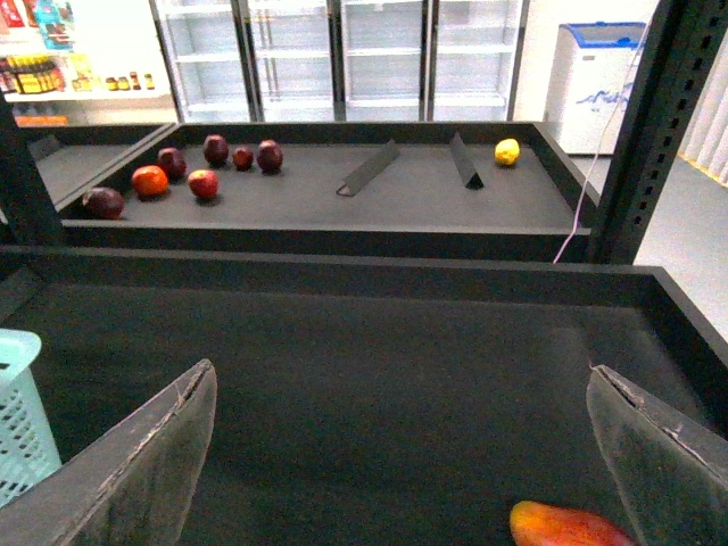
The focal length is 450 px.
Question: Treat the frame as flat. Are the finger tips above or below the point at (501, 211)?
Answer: below

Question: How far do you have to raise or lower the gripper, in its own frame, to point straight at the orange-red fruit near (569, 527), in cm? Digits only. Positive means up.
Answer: -35.2

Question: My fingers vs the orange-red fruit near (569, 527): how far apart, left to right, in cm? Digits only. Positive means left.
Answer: -18.8

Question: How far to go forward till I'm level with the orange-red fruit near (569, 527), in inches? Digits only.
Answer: 7.0

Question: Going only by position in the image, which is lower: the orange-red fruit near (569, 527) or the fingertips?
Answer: the orange-red fruit near (569, 527)

